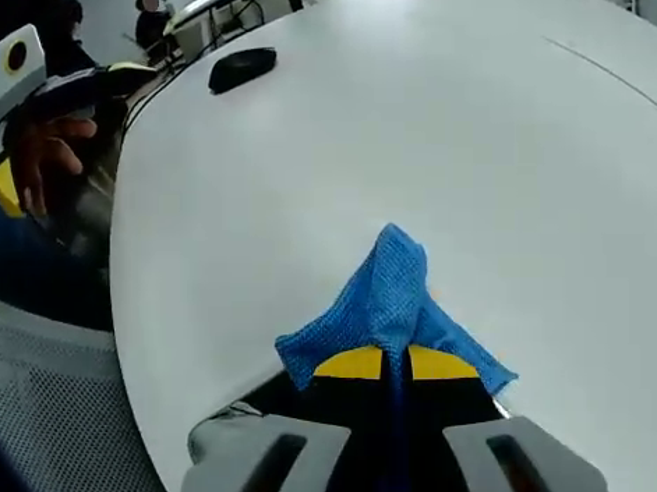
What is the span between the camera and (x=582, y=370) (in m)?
0.095

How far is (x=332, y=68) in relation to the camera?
28.5 cm

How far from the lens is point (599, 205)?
0.129 m

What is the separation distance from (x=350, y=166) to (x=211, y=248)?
0.116m

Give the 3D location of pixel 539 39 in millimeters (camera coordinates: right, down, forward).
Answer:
(269, -272, 240)

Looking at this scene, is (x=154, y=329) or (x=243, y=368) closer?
(x=243, y=368)

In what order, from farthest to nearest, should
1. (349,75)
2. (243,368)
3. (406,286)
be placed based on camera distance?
1. (349,75)
2. (243,368)
3. (406,286)

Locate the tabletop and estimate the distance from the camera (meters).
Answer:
(476,112), 0.196 meters

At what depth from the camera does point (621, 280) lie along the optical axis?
104 mm

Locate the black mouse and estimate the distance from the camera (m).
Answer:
(240, 67), 0.317 m

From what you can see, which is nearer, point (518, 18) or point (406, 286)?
point (406, 286)

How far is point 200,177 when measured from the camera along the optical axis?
247mm

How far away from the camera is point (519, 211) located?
0.483 ft

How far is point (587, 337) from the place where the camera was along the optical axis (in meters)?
0.101

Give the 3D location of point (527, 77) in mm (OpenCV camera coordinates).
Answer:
(193, -166, 205)

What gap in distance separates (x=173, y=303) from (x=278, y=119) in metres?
0.185

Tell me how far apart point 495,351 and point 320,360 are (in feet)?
0.269

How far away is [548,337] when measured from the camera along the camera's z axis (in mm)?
110

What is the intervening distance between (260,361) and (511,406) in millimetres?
129
